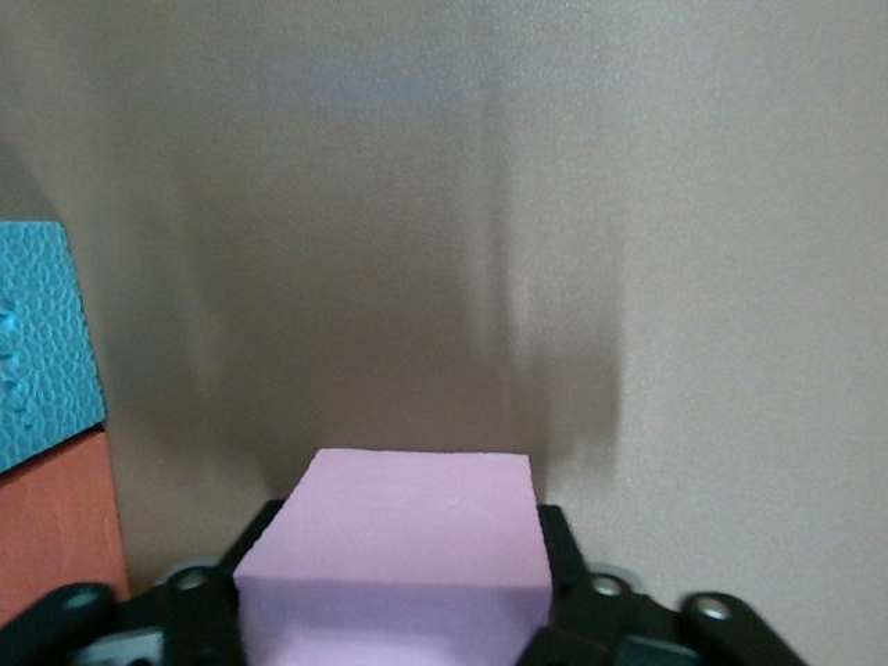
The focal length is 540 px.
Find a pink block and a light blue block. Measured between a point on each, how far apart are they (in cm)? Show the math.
Pink block: at (398, 558), depth ≈ 11.2 cm
Light blue block: at (50, 391), depth ≈ 14.1 cm
Gap in the image plane ≈ 10.0 cm
Depth gap = 14.1 − 11.2 = 2.9 cm
Straight-line distance = √(gap in the image plane² + depth gap²) = √(10.0² + 2.9²) = 10.4 cm
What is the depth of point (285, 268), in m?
0.150
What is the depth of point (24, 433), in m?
0.133
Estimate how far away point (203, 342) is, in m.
0.156
